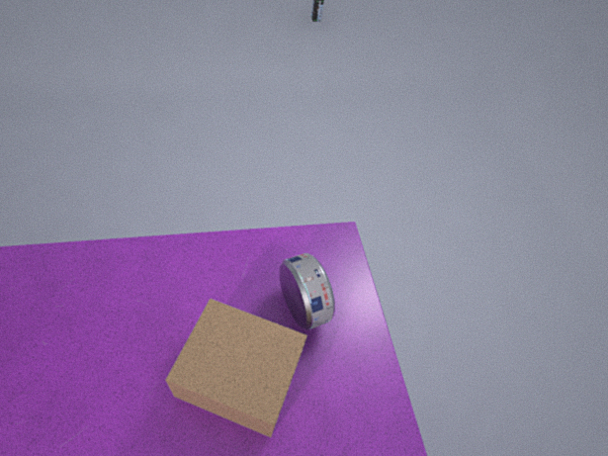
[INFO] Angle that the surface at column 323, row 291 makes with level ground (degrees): 33 deg
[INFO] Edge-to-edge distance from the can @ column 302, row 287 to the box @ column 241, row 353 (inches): 0.8 inches
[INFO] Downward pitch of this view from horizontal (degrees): 52 deg
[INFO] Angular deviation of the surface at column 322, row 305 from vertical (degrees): 37 deg
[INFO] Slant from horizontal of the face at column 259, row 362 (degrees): 0 deg
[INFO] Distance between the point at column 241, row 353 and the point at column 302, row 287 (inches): 3.6 inches
